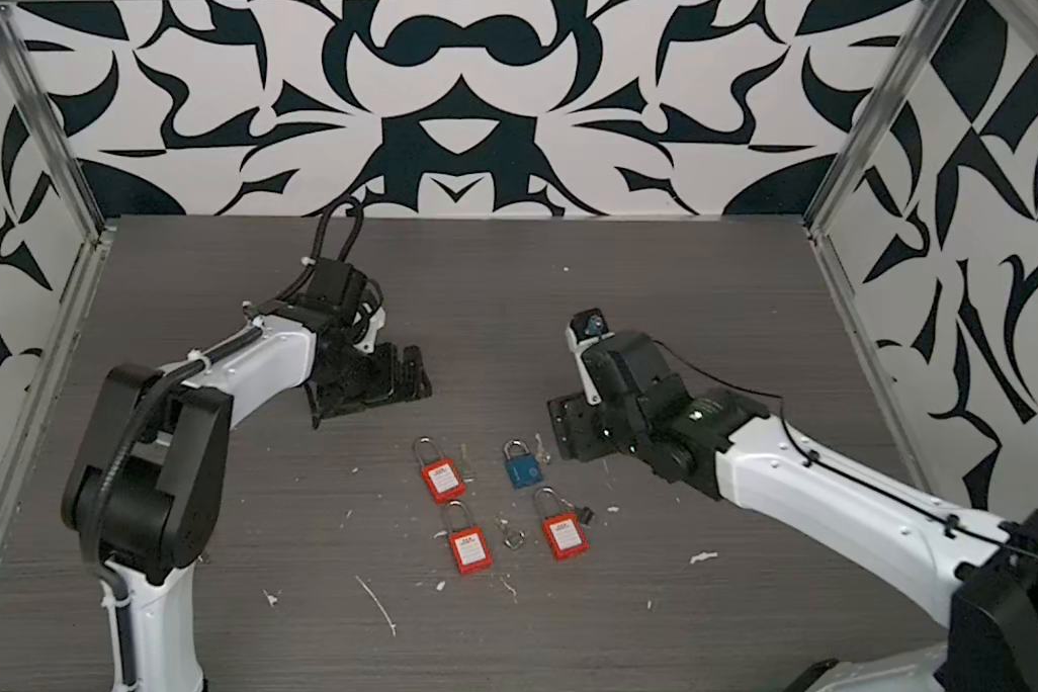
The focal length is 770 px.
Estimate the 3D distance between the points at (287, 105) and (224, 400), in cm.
68.4
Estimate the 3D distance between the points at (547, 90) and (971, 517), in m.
0.791
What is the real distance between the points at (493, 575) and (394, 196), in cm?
63.9
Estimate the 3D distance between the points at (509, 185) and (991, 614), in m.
0.918
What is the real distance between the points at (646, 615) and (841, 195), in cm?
75.6
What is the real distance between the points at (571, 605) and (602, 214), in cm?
67.3
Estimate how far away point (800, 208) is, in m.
1.290
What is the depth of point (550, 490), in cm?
93.8
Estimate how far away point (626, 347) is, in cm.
66.5
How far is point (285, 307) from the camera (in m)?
0.753
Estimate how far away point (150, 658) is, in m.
0.593
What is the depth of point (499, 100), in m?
1.127
